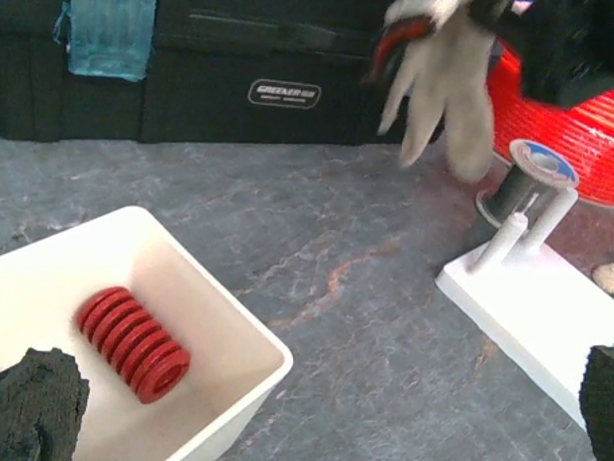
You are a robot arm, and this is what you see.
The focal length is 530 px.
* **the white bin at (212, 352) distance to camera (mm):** 246
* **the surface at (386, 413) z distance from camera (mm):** 291
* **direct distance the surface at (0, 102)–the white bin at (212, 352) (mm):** 230
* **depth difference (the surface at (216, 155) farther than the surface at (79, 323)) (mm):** 165
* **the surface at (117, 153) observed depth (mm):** 391
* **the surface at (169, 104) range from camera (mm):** 383
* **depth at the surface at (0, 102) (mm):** 344
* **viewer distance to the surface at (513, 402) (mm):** 319
